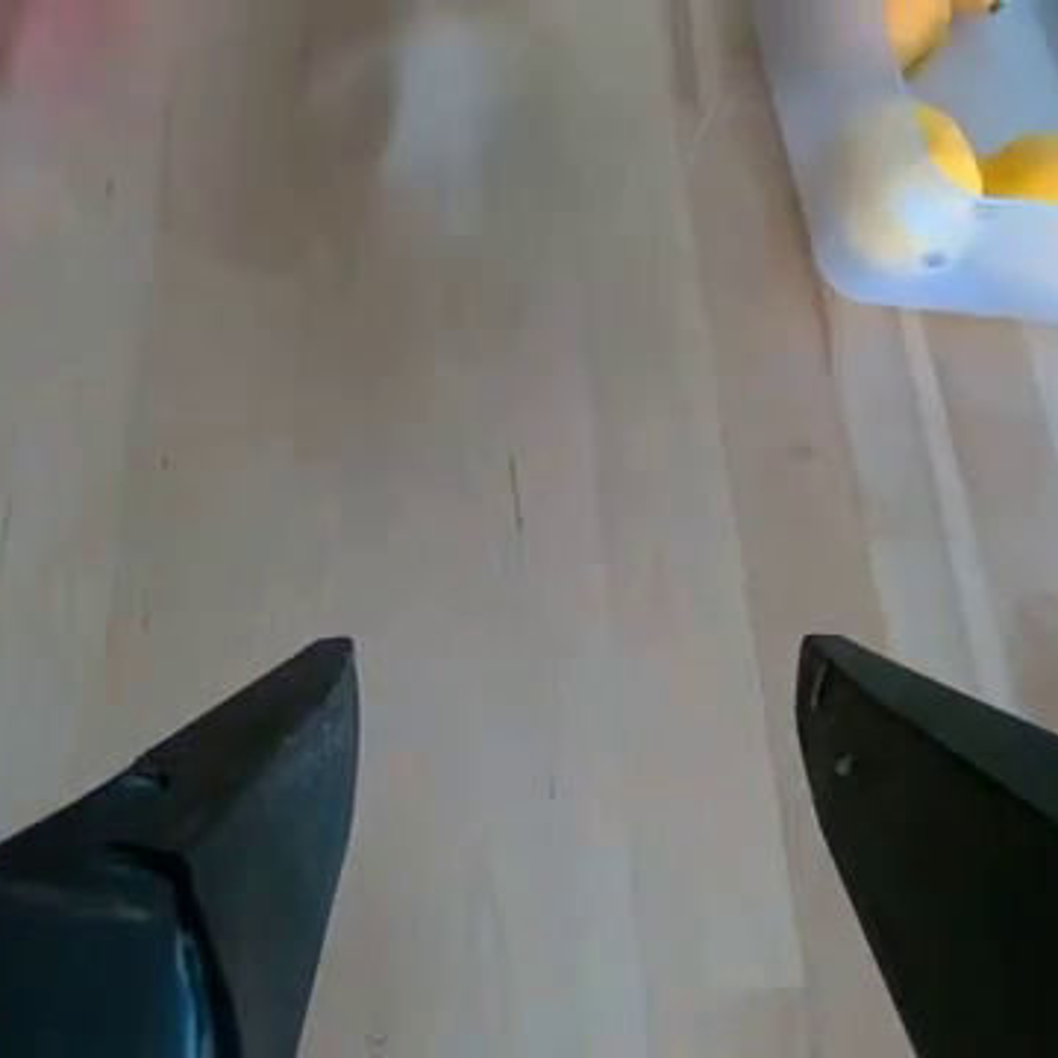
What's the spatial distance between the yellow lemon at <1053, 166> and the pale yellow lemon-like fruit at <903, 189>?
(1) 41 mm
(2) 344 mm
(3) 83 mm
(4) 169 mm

3

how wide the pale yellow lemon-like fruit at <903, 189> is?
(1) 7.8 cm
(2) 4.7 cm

2

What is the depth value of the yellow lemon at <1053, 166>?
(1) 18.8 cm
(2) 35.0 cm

2

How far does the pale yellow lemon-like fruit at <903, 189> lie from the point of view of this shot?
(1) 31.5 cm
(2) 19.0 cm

1

